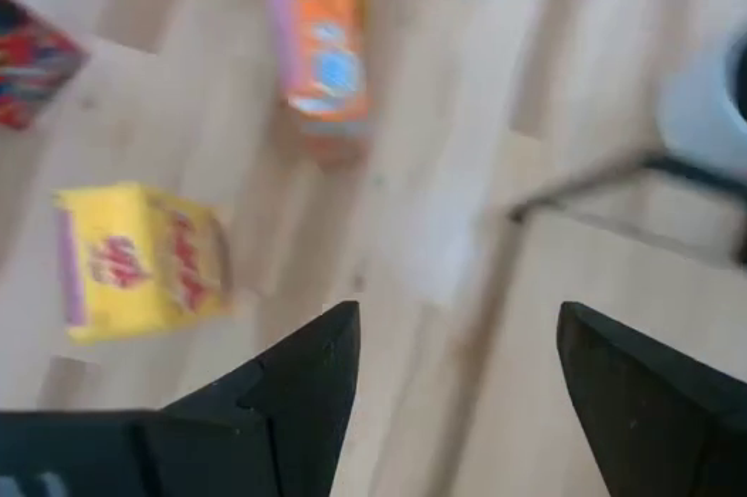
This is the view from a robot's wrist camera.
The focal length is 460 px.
I need to point straight at the orange box at [321, 63]. How much left/right, how much up/down (cm)? Answer: left: 5.8, then up: 5.9
gripper has to go right for the yellow box at [145, 263]? Reply YES or NO. Answer: NO.
If the end effector travels 4.2 cm straight along where it's pointed, does it stop short of the yellow box at [145, 263]? Reply YES or NO. Answer: YES.
How far does the arm still need to advance before the fingertips are even with the orange box at [321, 63] (cm)? Answer: 15.0
